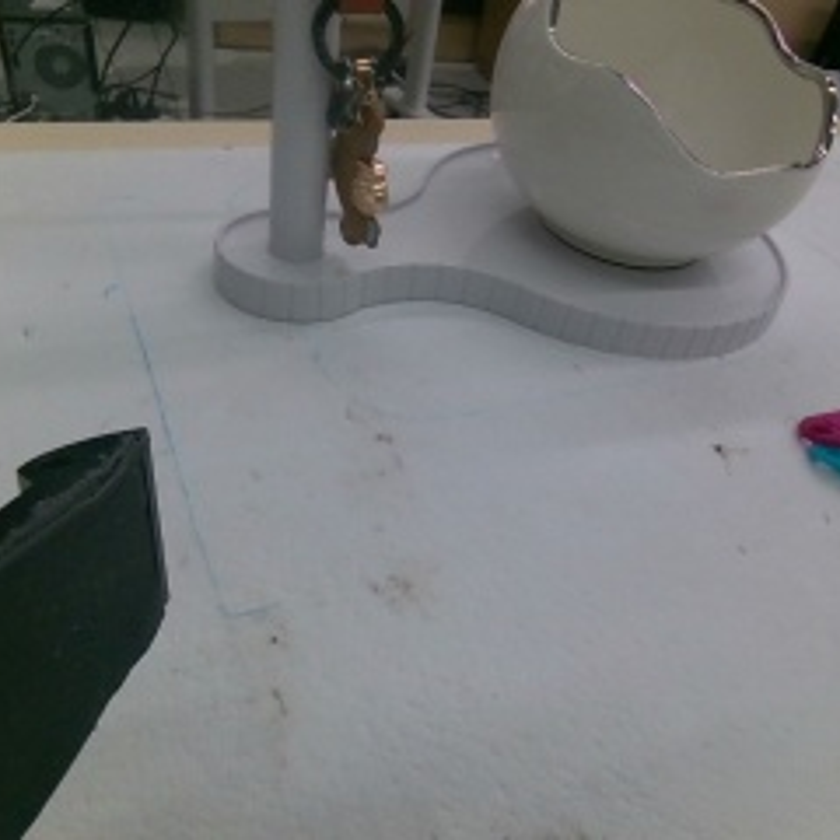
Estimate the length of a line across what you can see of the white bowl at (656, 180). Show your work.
Actual size ≈ 13.1 cm
Edges: (498, 133), (831, 133)
Apparent size = 831 − 498 = 333 px
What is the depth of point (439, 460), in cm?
23.4
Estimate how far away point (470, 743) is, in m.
0.169
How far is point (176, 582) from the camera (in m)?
0.187
